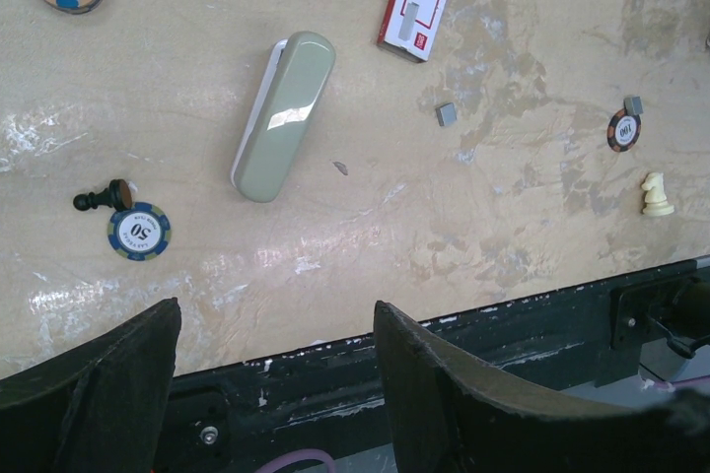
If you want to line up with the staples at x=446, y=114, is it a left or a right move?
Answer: right
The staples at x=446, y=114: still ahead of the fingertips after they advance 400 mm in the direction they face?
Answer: no
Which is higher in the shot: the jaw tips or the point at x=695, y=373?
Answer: the jaw tips
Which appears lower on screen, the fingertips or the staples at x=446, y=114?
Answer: the fingertips
